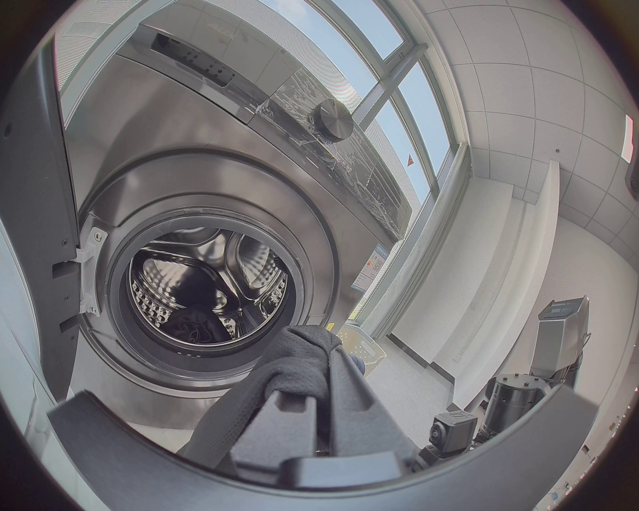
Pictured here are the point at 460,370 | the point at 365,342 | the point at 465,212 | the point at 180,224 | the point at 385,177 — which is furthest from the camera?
the point at 465,212

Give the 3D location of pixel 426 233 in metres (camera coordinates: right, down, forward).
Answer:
(1.230, -0.249, 1.770)

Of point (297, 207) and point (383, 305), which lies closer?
point (297, 207)

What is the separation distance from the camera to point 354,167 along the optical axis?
0.241 metres

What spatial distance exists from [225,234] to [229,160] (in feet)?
1.071

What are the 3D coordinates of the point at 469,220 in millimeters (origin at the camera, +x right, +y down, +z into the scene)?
(2126, -500, 1928)

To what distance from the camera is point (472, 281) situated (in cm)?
173.5

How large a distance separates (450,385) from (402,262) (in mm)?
1756

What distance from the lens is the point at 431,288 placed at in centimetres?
205.9

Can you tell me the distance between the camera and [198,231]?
1.317 ft

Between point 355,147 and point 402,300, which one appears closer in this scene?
point 355,147

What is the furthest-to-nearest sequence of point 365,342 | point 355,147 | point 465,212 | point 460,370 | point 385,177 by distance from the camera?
point 465,212 > point 460,370 > point 365,342 > point 385,177 > point 355,147

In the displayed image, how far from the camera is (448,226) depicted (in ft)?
6.534

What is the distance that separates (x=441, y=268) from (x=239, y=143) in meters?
2.582

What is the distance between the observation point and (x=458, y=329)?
1.787 meters

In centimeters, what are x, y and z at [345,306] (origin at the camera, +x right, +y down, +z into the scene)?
(6.0, 11.4, 37.5)

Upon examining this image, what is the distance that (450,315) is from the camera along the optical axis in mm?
1799

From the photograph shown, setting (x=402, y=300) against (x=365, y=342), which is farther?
(x=402, y=300)

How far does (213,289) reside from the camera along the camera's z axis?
0.505 metres

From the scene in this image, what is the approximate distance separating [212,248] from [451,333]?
8.382ft

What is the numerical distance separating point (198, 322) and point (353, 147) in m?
0.483

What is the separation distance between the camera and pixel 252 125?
0.156 m

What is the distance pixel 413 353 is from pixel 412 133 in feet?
8.492
